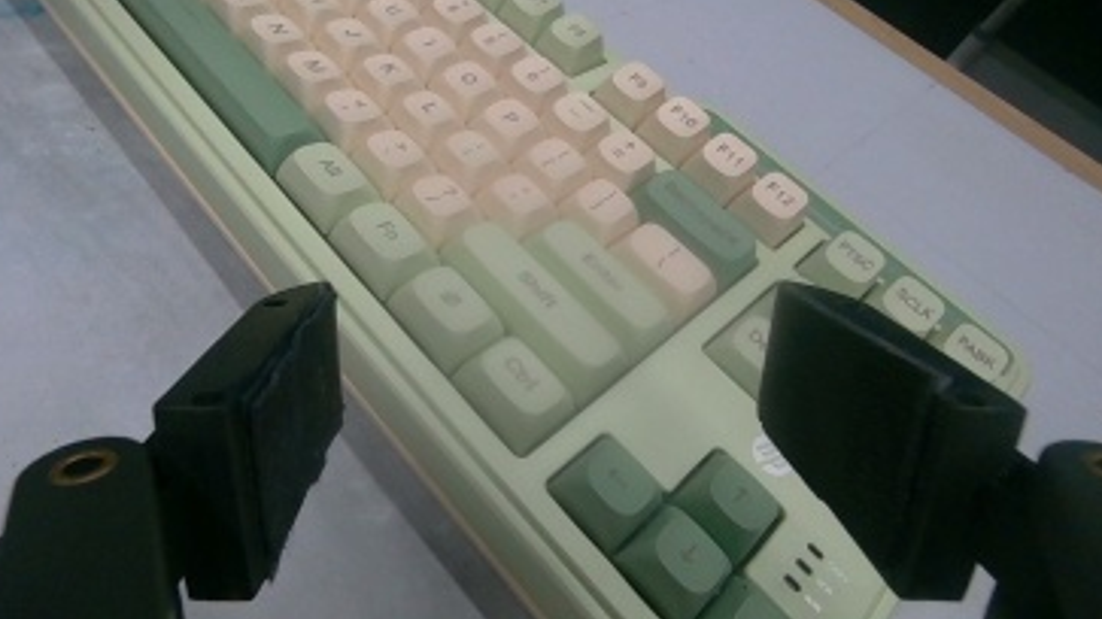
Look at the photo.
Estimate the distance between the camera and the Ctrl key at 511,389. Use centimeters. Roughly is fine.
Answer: About 14cm.
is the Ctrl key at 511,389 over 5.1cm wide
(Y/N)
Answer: N.
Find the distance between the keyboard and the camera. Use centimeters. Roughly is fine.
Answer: About 18cm.
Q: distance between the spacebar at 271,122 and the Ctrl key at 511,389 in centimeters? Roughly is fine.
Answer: About 9cm.
